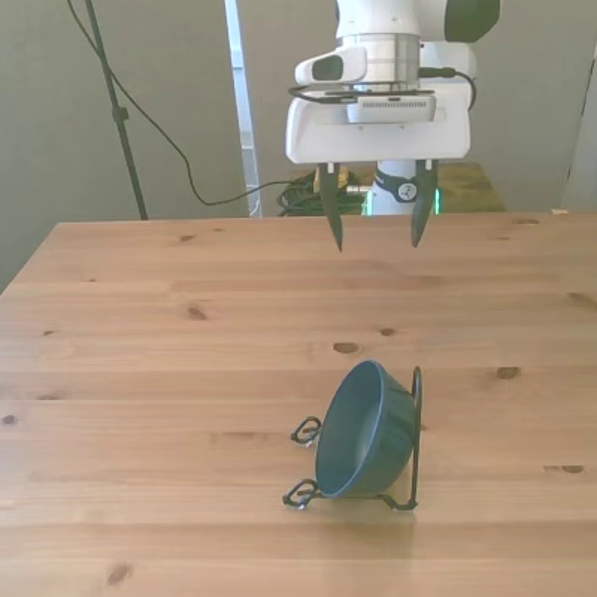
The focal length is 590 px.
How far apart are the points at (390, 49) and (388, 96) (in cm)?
4.5
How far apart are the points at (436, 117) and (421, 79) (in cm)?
4.3
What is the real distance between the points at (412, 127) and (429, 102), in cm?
3.1
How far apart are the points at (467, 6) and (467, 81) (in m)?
0.077
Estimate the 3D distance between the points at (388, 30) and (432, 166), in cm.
15.1
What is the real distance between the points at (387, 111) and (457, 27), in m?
0.129
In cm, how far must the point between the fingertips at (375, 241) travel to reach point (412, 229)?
4.4
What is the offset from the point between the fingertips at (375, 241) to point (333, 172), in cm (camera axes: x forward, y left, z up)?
-3.6, 4.8, 7.3
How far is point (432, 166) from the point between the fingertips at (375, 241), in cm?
10.3
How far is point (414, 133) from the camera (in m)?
0.624
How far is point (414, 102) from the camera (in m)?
0.616
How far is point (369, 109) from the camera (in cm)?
61.5
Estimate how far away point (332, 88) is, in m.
0.594
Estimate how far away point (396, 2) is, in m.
0.569
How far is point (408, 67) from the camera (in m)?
0.589
